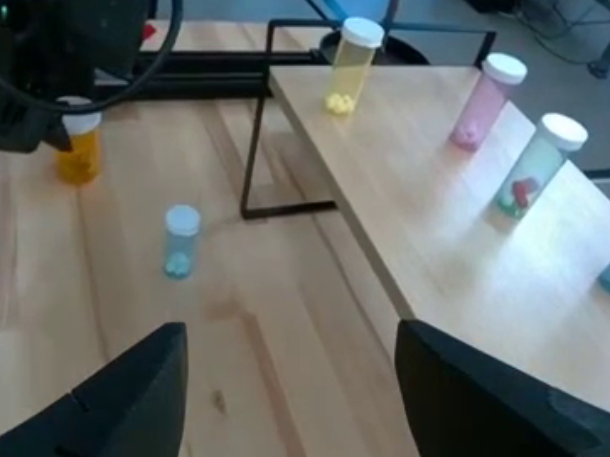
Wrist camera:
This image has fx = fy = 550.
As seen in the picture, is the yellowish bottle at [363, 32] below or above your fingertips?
above

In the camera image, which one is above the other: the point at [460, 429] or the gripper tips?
the gripper tips

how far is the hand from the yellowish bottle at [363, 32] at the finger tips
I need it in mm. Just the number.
292

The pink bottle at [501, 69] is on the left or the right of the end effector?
right

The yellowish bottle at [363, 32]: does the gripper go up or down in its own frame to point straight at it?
up

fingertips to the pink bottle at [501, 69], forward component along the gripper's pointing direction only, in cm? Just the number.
26.9

